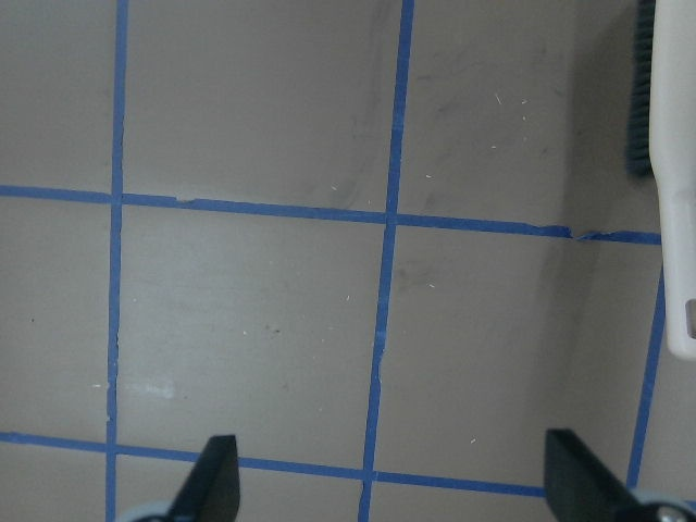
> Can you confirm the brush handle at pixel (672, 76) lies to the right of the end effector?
Yes
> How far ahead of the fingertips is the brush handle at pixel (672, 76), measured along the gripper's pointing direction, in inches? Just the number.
8.7
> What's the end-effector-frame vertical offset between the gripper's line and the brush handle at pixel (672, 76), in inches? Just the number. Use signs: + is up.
+6.7
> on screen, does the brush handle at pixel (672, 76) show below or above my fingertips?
Above
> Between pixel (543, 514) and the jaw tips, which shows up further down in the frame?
Pixel (543, 514)
